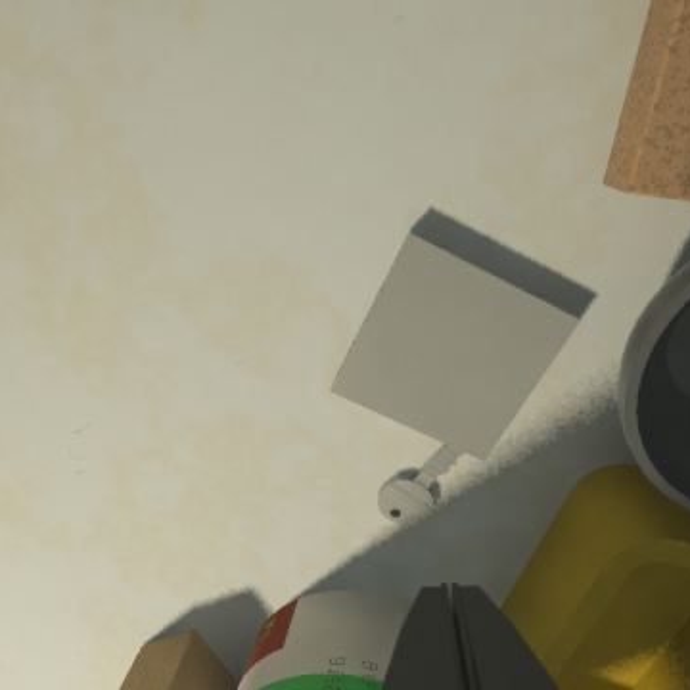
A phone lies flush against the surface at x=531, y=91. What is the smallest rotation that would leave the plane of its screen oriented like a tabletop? about 0°
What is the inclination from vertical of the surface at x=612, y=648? about 90°
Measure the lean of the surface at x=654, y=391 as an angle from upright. about 50°
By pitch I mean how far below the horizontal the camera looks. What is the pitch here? about 66°
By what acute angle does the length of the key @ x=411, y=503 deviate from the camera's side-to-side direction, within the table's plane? about 63°
